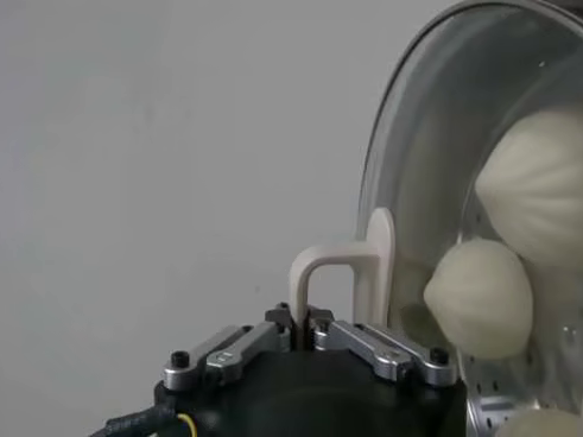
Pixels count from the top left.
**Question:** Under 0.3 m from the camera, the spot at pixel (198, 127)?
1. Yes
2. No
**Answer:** 2.

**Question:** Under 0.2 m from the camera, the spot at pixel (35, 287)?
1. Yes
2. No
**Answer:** 2.

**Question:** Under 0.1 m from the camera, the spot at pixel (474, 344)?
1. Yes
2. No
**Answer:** 2.

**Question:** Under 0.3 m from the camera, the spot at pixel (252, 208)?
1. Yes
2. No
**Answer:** 2.

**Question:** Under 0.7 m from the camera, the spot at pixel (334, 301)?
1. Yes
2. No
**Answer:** 1.

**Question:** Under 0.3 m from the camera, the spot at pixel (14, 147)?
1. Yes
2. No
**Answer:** 2.

